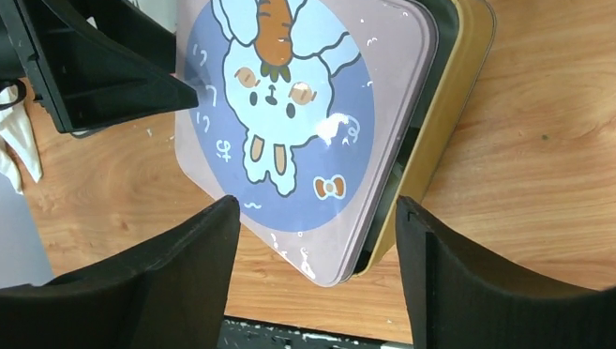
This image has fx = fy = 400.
> From the camera, how far is the surface at (385, 4)? Give it in inches. Round it. Reply in plain English.
It's roughly 7 inches from the lens.
> Give me the range from the camera to the surface at (399, 284). Give it in inches. Round it. Reply in plain English.
12 inches from the camera.
> I'd like the distance from the camera to the surface at (423, 144). Give it in inches. Round it. Reply in plain English.
About 9 inches.
> What's the camera's distance to the surface at (30, 199)? Give it in inches. Round it. Reply in plain English.
About 30 inches from the camera.
> Which has the larger distance to the camera, the surface at (328, 63) or the surface at (139, 191)? Reply in plain English.
The more distant is the surface at (139, 191).
> How far away from the viewer does the surface at (22, 98) sit? Give it in inches. Round it. Reply in plain English.
It's 25 inches away.
> How much is the distance from the surface at (423, 144) to the surface at (30, 199)? Give it in inches. Round it. Reply in plain English.
Around 32 inches, point to point.
